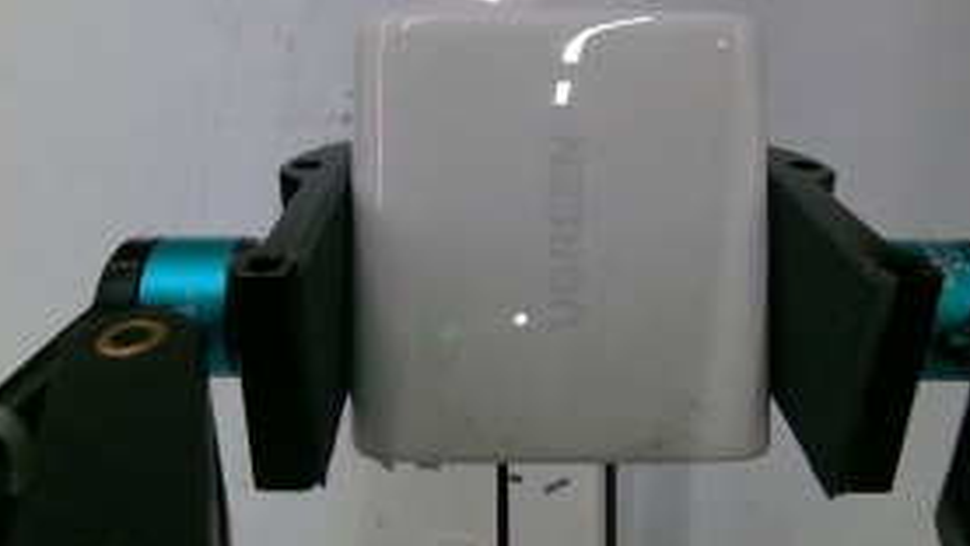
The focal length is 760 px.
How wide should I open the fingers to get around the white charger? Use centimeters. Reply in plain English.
That'd be about 4.9 cm.
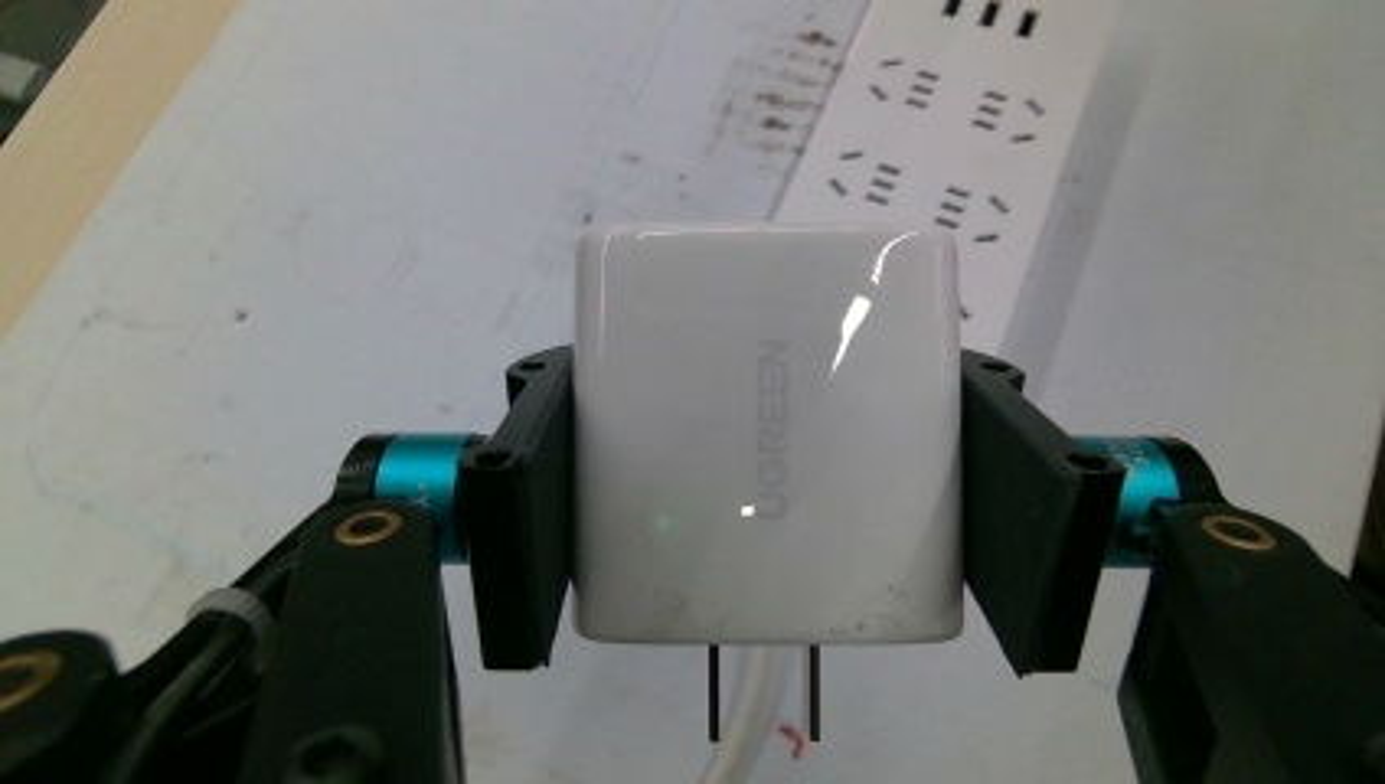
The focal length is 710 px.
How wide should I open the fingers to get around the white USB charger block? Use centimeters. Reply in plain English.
That'd be about 5.0 cm.
